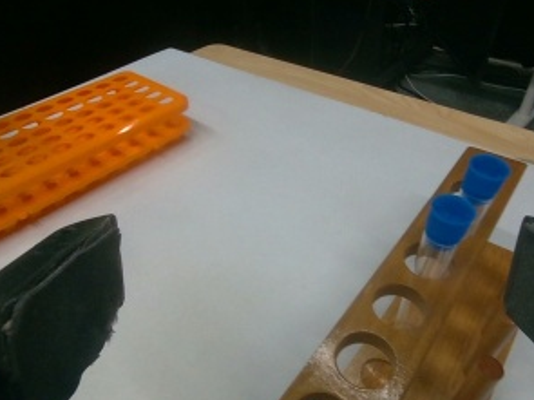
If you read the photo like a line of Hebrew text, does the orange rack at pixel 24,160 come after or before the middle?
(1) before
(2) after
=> 2
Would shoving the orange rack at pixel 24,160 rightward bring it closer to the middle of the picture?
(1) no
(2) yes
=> 2
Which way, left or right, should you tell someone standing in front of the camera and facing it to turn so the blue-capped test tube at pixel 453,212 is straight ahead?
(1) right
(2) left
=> 2
